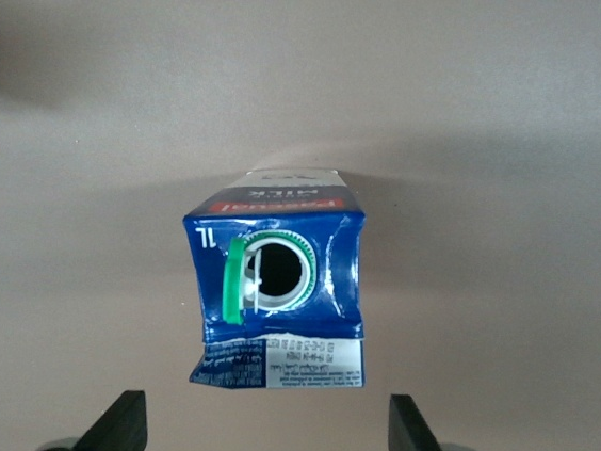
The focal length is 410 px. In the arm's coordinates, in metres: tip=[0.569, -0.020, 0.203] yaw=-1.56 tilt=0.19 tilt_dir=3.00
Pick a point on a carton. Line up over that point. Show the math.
Carton: at (275, 289)
Where the gripper would land: (289, 267)
Offset right in the picture ≈ 0.004 m
Offset up in the picture ≈ 0.049 m (measured in the arm's xy plane; from this camera angle, the point appears below the landing spot)
Picture right, in the arm's axes = (cos(yaw), sin(yaw)) = (cos(-1.56), sin(-1.56)) = (0.011, -1.000)
Picture up, in the arm's axes = (-sin(yaw), cos(yaw)) = (1.000, 0.011)
Move = offset right × picture right + offset up × picture up = 0.004 × (0.011, -1.000) + 0.049 × (1.000, 0.011) = (0.049, -0.003) m
Target = tip + move = (0.569, -0.020) + (0.049, -0.003) = (0.618, -0.023) m
Length of the move = √(0.049² + (-0.003)²) = 0.049 m
Lined up before moving (within 0.02 m)? 0.049 ≥ 0.02, so no
